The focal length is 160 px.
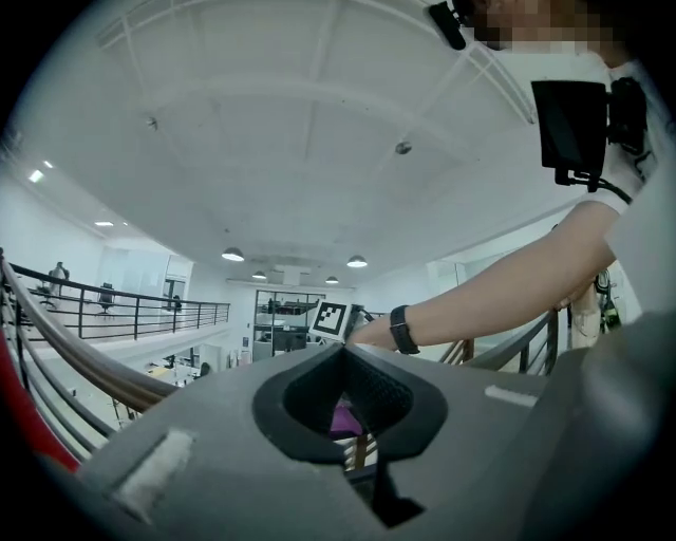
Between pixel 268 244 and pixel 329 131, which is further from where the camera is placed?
pixel 268 244

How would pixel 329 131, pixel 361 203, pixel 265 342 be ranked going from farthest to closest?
pixel 265 342 → pixel 361 203 → pixel 329 131

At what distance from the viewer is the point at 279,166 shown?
100.22 inches

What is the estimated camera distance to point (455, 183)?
2421 mm

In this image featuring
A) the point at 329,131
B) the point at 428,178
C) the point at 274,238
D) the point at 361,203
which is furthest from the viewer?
the point at 274,238

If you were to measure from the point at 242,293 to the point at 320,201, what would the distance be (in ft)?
18.672

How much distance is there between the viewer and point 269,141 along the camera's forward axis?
6.644 feet

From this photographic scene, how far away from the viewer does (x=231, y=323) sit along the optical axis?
6015mm

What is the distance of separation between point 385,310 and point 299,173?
460.2cm

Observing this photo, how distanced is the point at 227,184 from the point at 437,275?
534.1cm

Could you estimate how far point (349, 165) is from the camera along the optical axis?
256.8 cm

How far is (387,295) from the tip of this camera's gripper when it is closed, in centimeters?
535.1

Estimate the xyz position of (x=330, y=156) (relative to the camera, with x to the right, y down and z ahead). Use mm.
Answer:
(-175, -1882, 2407)

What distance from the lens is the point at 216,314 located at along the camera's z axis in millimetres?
5051

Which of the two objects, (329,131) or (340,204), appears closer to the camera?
(329,131)

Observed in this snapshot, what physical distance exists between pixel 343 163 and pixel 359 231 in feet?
7.541

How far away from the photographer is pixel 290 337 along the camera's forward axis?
6942mm

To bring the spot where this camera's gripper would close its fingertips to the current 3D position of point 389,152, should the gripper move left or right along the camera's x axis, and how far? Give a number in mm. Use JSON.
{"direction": "right", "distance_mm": 797}

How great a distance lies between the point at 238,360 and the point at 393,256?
747.0 cm

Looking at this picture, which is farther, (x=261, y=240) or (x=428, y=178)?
(x=261, y=240)

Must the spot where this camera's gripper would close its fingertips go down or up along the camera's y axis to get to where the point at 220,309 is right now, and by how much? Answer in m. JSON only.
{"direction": "down", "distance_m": 1.625}

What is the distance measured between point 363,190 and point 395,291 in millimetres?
3066

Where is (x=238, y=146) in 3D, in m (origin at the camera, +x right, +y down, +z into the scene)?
(-1.685, -2.000, 1.996)

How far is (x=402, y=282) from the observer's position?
4.464 metres

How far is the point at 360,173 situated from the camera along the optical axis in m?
2.744

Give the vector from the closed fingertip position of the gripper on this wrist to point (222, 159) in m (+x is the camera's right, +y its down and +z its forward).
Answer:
(-2.118, -1.993, 2.036)

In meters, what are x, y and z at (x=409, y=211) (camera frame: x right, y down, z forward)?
(1.718, -1.384, 3.693)
